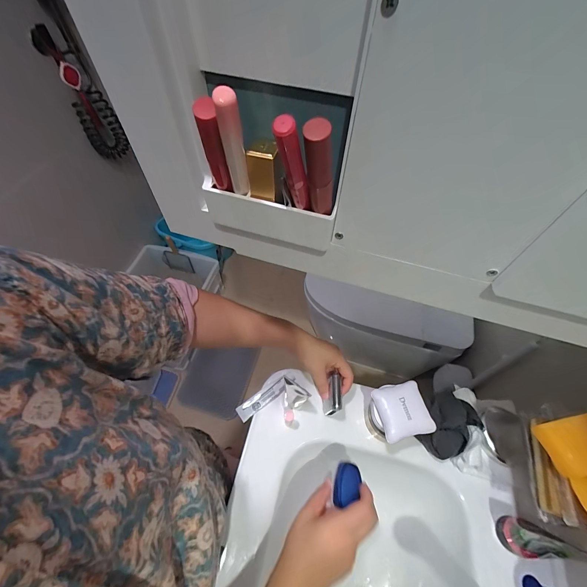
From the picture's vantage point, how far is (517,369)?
33.79 inches

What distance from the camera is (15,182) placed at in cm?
114.0

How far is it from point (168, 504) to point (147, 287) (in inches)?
8.57

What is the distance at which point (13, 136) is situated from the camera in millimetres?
1022

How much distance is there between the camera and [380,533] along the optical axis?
0.55 m

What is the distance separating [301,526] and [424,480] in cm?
30.9

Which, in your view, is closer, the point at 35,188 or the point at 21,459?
the point at 21,459

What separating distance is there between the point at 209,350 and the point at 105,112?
3.509 ft

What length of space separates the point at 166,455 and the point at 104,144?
1.28 meters

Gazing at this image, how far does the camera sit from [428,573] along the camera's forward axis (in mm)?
483

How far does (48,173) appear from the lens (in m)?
1.15

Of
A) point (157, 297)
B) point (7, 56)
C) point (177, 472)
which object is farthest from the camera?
point (7, 56)

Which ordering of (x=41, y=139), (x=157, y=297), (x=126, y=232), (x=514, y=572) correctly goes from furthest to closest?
(x=126, y=232), (x=41, y=139), (x=514, y=572), (x=157, y=297)

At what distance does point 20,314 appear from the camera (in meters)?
0.17

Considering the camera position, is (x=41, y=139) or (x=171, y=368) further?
(x=171, y=368)

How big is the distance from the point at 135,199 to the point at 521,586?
5.413ft

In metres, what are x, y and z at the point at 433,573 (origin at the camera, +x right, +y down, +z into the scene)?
(0.232, 0.465, 0.479)

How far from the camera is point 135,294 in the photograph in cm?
30.0

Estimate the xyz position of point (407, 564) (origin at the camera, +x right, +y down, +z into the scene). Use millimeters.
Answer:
(200, 474, 505)

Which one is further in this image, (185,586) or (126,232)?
(126,232)

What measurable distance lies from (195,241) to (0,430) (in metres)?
1.41

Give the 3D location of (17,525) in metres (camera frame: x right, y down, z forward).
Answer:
(-0.142, 0.119, 0.148)

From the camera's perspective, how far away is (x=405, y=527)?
1.735ft
